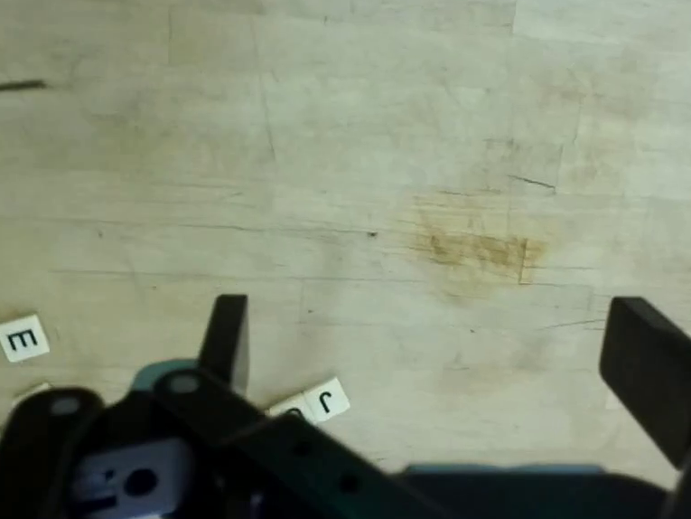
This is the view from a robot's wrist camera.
Operator: How far is the spot at pixel (673,245) from where the picture was taken, in centimeters? Answer in JSON.
Robot: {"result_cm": 35}
Operator: Ranking the spot at pixel (584,157) and the spot at pixel (623,382) by distance from the camera, which comes out farther? Answer in JSON.
Robot: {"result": "spot at pixel (584,157)"}
Operator: Find the difference in distance from the camera, the spot at pixel (329,356) versus the spot at pixel (134,168). (in centimeters) Answer in JSON.
Robot: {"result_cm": 4}
